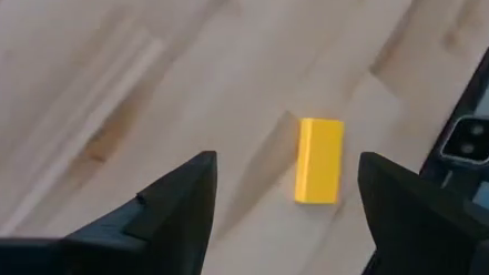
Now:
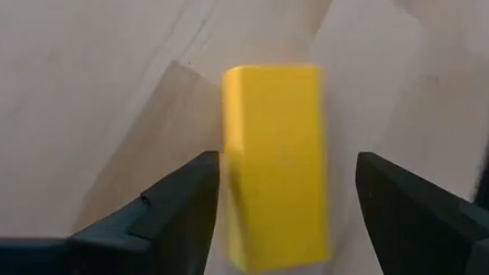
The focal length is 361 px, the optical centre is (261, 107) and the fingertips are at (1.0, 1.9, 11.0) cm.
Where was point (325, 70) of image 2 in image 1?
[345, 124]
